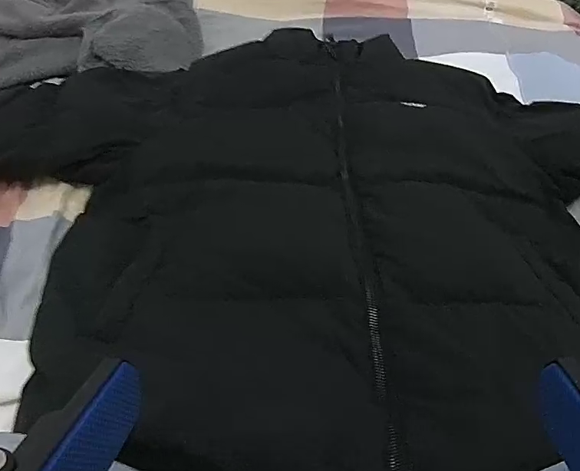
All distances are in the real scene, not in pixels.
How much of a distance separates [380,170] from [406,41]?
48.1 centimetres

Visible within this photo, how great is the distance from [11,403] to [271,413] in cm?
24.5

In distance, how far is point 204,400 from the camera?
0.293 meters

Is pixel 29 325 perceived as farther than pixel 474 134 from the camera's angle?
No

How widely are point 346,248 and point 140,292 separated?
18.0 centimetres

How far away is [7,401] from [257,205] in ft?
0.997

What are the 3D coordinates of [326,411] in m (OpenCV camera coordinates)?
(0.022, 0.116, 0.296)

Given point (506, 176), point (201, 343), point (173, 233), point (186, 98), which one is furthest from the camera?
point (186, 98)

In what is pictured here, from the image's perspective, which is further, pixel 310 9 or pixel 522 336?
pixel 310 9

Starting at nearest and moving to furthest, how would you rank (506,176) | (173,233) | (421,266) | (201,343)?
(201,343) < (421,266) < (173,233) < (506,176)

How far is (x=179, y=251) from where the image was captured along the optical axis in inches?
16.28

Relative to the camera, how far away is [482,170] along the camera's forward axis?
51.3 centimetres

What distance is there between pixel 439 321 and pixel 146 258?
25.7 cm

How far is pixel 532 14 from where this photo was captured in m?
0.963

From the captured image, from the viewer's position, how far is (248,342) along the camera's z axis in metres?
0.334

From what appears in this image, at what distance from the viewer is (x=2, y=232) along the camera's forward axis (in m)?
0.487

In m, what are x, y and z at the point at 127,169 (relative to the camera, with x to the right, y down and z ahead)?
(-0.186, -0.074, 0.515)

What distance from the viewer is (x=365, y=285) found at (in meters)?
0.378

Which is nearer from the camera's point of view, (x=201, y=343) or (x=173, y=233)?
(x=201, y=343)

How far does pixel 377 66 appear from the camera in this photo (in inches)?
25.96

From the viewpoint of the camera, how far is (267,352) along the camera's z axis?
12.90 inches

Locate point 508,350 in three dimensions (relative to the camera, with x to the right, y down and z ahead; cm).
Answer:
(17.0, 9.3, 33.6)

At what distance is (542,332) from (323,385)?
194mm
